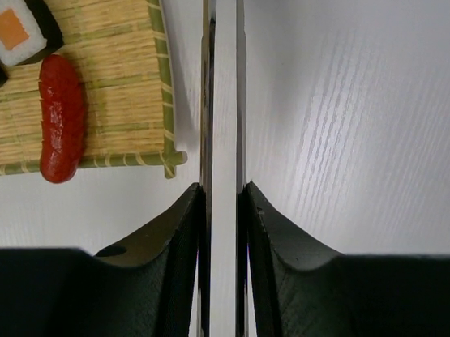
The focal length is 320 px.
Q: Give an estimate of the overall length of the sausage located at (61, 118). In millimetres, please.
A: 92 millimetres or so.
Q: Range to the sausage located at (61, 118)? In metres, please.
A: The camera is 0.222 metres from the sausage located at (61, 118).
